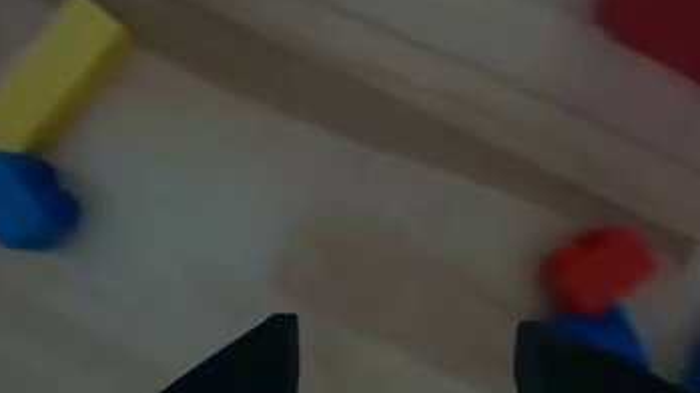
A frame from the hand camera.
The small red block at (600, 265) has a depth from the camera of 23.0 cm.
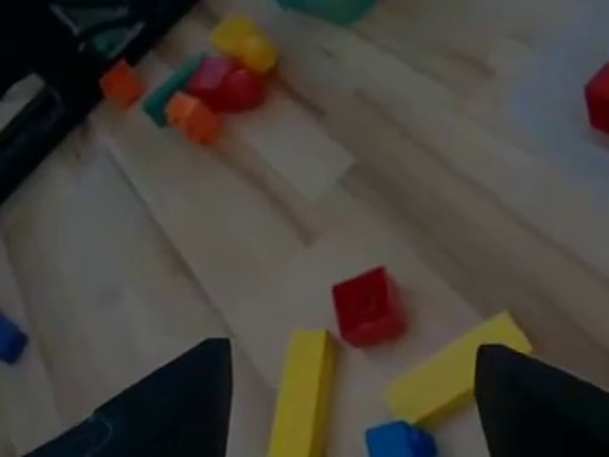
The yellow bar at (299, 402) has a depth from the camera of 30.8 cm.
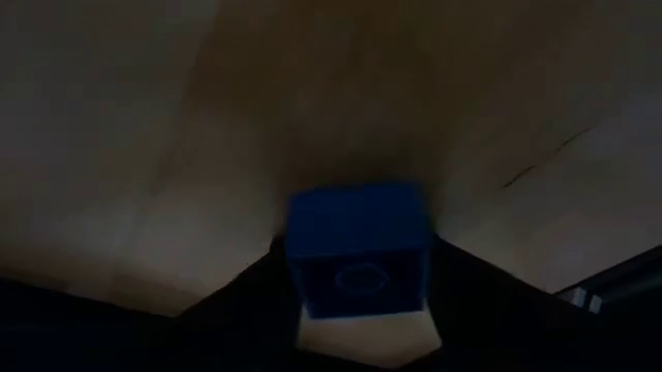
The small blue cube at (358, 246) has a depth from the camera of 7.6 cm.
